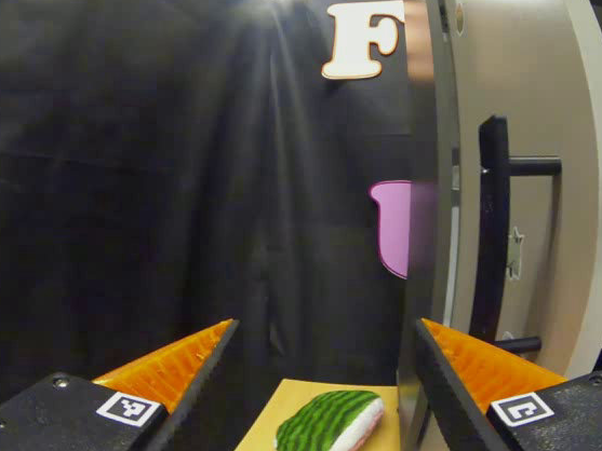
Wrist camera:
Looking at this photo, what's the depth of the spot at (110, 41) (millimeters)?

The distance between the lens and the spot at (110, 41) is 420 millimeters.

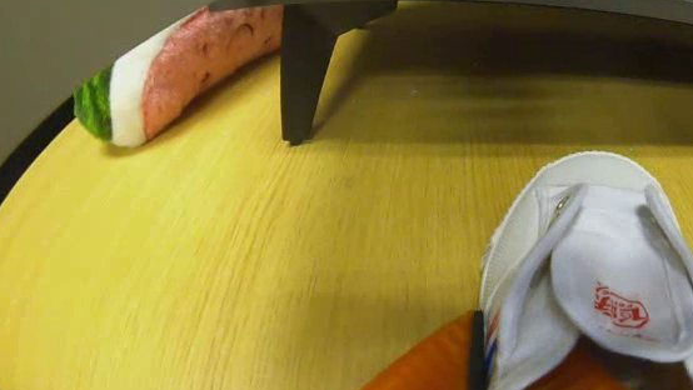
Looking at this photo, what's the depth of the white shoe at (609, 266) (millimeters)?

The distance between the lens and the white shoe at (609, 266) is 114 millimeters.

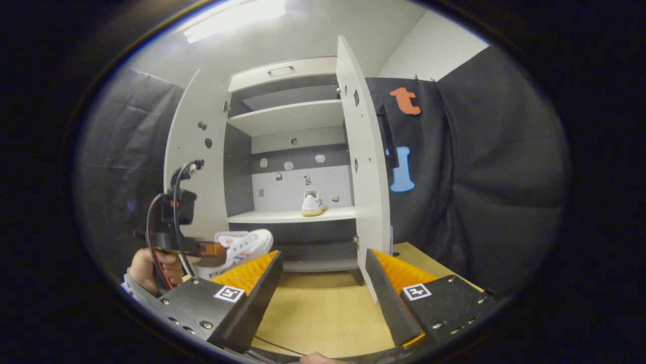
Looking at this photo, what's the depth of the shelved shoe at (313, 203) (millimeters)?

The distance between the lens and the shelved shoe at (313, 203) is 513 millimeters.

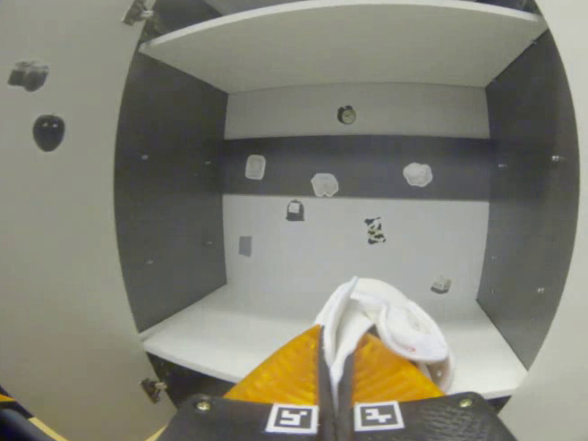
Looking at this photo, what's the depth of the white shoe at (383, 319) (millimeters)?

The distance between the lens and the white shoe at (383, 319) is 132 millimeters.

